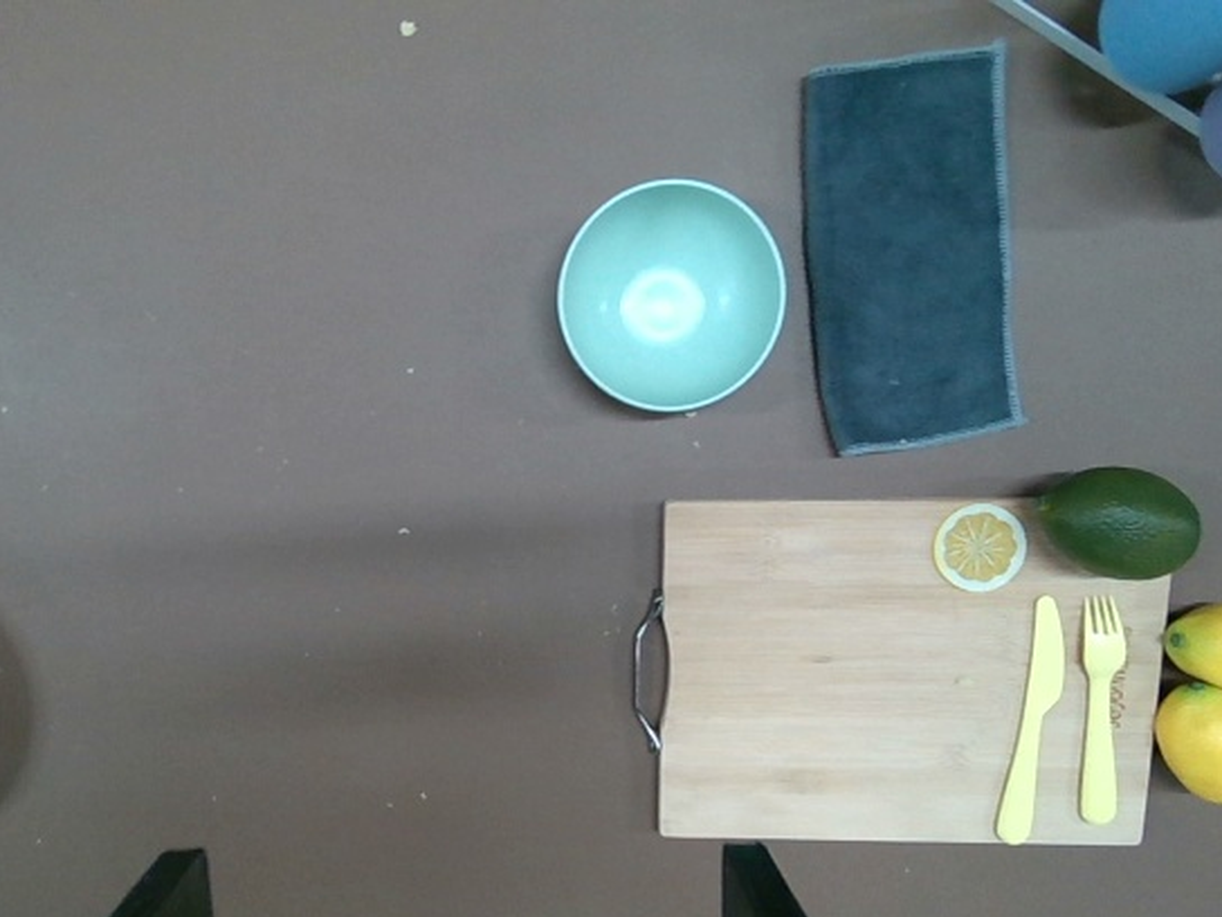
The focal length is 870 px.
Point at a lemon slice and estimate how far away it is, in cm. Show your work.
Position in the image: (978, 549)
Edges: (933, 548), (1025, 548)
Size in pixels = 1025 − 933 = 92 px
Real size ≈ 5.9 cm
Distance from the camera = focal length × real size / size in pixels = 870 × 5.9 / 92 = 55.8 cm
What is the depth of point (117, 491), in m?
0.607
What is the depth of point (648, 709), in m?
0.605
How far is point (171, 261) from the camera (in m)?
0.579
